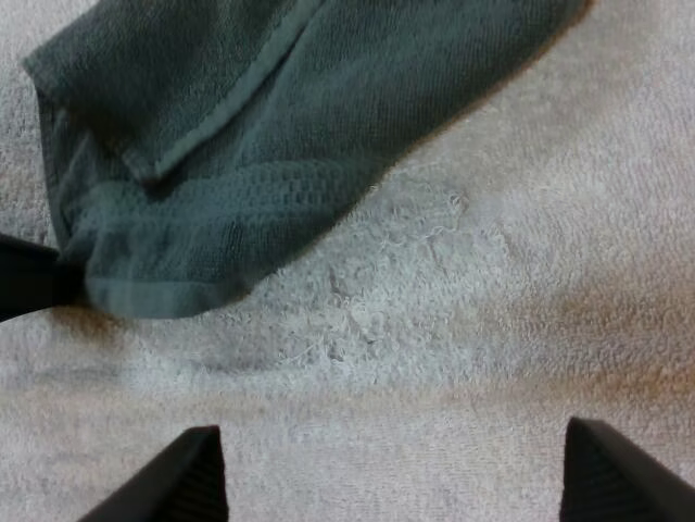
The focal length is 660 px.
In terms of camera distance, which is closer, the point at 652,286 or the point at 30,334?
the point at 652,286

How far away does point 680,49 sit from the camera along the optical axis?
0.239m

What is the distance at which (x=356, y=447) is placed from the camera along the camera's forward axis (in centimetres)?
26.3

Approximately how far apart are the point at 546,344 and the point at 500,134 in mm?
81

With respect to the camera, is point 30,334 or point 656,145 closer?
point 656,145

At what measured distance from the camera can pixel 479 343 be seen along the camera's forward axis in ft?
0.829

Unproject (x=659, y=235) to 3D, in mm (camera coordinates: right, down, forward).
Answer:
(109, -13, 239)

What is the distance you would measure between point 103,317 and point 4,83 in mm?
126

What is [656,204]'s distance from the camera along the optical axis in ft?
0.787

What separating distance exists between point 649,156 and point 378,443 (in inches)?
5.81

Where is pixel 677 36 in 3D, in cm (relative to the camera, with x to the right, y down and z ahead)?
(11.5, -8.4, 23.9)

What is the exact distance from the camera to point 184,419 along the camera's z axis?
0.974ft

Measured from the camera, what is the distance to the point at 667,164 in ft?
0.789

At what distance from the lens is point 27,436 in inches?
13.09

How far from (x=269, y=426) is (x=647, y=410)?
147 millimetres

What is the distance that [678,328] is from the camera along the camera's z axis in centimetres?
23.6
